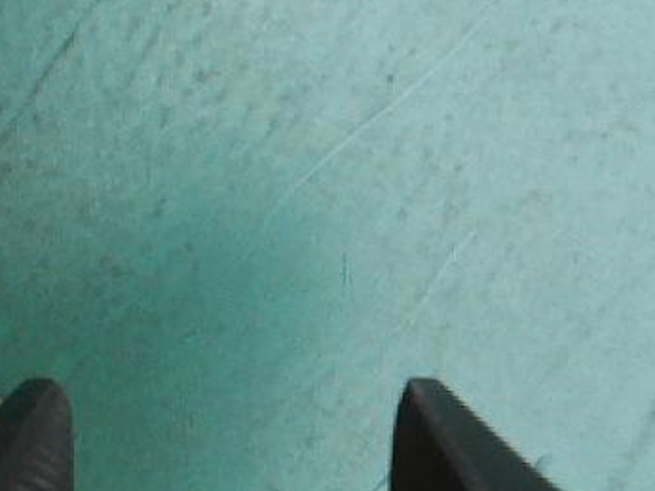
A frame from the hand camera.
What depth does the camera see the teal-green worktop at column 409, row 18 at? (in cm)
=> Around 25.9 centimetres.
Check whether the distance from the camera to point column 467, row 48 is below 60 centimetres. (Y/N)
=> Y.
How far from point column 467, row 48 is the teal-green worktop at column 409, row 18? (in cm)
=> Just about 1.8 centimetres.
